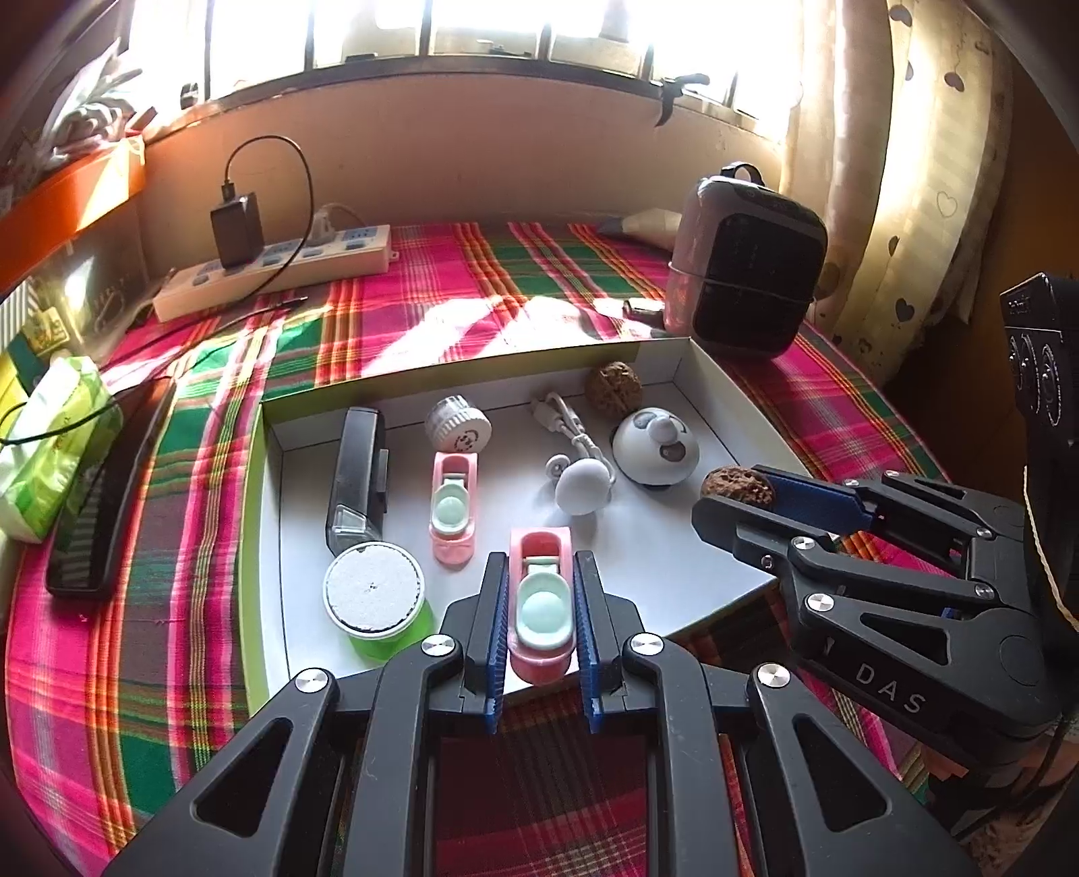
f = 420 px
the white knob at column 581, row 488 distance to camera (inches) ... 7
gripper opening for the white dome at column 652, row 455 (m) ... 0.04
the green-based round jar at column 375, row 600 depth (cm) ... 11
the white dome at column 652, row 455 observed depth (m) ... 0.19
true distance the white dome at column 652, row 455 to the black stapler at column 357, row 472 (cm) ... 13
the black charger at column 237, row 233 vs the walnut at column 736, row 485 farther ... black charger
